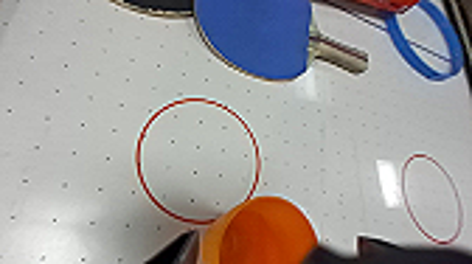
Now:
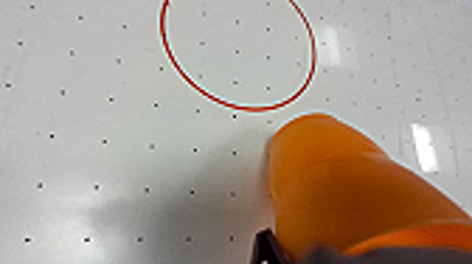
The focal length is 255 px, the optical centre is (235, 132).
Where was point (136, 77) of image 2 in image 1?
[111, 201]
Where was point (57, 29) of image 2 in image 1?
[52, 164]
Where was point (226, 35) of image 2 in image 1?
[187, 158]
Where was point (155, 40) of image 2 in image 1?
[130, 167]
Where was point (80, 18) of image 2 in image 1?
[71, 152]
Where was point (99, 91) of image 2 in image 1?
[81, 215]
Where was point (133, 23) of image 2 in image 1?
[114, 154]
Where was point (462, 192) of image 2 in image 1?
out of view
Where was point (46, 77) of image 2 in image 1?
[39, 206]
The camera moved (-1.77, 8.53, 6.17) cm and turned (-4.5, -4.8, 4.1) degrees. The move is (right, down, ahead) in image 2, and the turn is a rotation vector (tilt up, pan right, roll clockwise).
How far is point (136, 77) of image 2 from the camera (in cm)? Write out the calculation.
Match in image 1: (111, 201)
Lens distortion: small
Without the rotation = (111, 201) rotated by (4.5, 4.8, -4.1) degrees = (143, 185)
Parallax in y = 185 - 77 = 108 px
Pixels from centre = 185 - 132 = 53 px
Depth = (focal length × move down - pixels from centre × move ahead) / parallax = (255 × 8.53 - 53 × 6.17) / 108 = (2175.15 - 327.01) / 108 = 1848.14 / 108 = 17.1 cm
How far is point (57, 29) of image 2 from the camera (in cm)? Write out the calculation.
Match in image 1: (52, 164)
Lens distortion: small
Without the rotation = (52, 164) rotated by (4.5, 4.8, -4.1) degrees = (86, 154)
Parallax in y = 154 - 29 = 125 px
Pixels from centre = 154 - 132 = 22 px
Depth = (focal length × move down - pixels from centre × move ahead) / parallax = (255 × 8.53 - 22 × 6.17) / 125 = (2175.15 - 135.74) / 125 = 2039.41 / 125 = 16.3 cm
